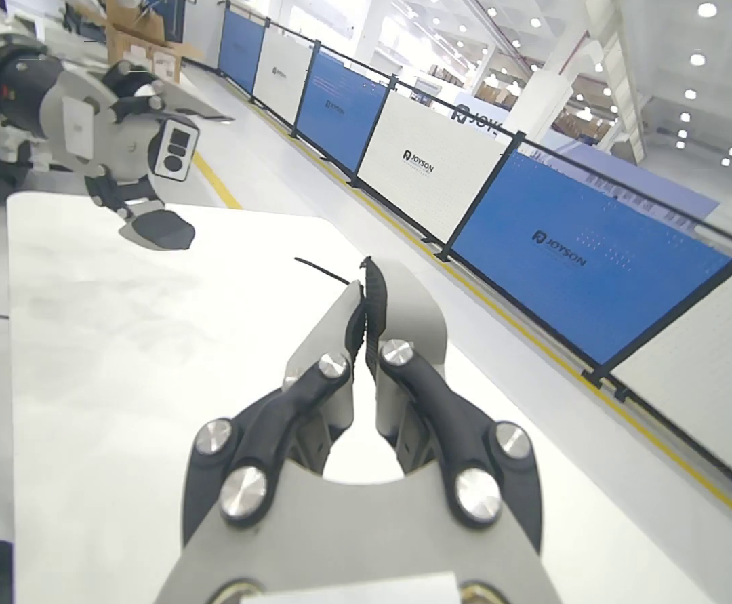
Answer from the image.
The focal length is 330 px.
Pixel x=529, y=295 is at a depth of 2.27 meters.
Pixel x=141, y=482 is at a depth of 0.26 meters.
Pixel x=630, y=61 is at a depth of 4.46 meters.
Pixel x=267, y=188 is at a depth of 2.36 meters.
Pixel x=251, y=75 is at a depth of 4.14 meters.
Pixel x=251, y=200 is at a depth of 2.11 meters.
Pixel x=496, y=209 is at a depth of 2.30 meters.
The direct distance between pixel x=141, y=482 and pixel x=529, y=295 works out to 2.47 meters.
